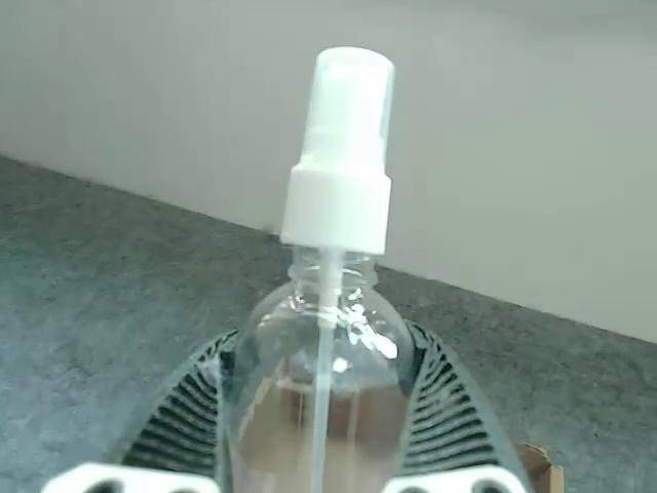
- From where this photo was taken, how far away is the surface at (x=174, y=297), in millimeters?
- 361 millimeters.
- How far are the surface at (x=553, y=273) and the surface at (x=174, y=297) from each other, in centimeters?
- 29.4 centimeters.
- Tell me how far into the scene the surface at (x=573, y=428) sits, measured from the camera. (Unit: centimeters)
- 28.8 centimeters.
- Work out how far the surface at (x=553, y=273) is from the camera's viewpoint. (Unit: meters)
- 0.356 meters.
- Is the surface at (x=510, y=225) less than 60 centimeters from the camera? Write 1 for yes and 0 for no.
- 1
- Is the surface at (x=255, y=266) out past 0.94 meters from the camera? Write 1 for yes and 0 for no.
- 0
